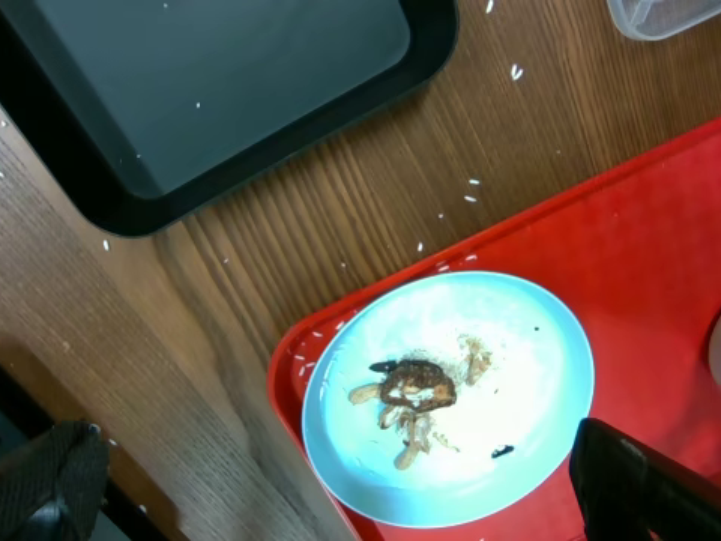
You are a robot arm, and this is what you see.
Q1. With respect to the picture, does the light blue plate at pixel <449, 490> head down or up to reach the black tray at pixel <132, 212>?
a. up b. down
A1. a

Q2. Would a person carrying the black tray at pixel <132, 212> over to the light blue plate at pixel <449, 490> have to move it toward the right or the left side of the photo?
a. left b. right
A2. b

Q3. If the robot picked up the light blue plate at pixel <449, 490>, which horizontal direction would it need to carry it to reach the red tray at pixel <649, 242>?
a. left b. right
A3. b

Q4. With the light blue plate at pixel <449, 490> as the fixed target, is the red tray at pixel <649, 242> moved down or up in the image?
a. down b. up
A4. a

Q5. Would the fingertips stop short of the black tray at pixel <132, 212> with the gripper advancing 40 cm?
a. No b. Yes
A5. a

